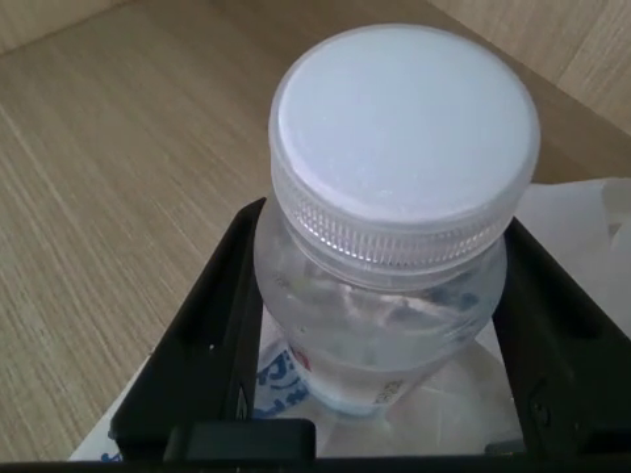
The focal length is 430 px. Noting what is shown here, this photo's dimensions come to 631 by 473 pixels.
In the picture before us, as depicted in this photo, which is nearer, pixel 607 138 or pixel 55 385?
pixel 55 385

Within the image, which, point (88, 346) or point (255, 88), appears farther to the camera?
point (255, 88)

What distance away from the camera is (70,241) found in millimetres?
255

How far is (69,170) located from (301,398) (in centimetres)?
20.6

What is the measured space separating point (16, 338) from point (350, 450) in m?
0.181

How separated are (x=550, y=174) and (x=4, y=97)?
38.4 centimetres

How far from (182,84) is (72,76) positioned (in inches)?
3.22

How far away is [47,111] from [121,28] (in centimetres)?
9.3

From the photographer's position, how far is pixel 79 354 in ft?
0.736

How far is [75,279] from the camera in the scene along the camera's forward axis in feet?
0.800

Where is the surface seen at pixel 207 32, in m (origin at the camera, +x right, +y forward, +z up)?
(-0.085, 0.339, 0.161)

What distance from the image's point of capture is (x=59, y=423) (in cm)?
20.9

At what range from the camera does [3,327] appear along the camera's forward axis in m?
0.232

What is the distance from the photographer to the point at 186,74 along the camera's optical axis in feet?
1.043

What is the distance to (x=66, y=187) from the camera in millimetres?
273

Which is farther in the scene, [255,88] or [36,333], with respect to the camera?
[255,88]

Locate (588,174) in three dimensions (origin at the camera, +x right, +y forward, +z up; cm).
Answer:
(18.4, 27.9, 4.2)

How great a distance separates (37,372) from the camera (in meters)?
0.220

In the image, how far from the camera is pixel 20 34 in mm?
343

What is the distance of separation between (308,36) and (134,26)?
0.138m

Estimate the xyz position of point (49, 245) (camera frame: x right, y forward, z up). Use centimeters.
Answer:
(-15.4, 25.4, -0.5)
